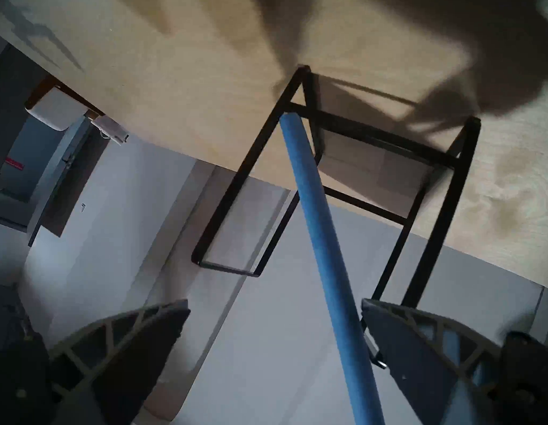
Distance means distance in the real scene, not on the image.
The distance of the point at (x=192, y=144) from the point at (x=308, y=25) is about 1.3 feet.
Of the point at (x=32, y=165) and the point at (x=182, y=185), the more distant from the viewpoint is the point at (x=32, y=165).
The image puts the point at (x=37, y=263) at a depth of 9.6 feet.
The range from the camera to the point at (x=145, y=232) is 5.9 feet.
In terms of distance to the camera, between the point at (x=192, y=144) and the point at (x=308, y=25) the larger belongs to the point at (x=192, y=144).
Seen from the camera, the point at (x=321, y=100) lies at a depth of 0.6 feet.
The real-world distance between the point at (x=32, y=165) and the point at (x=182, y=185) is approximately 15.3 feet.
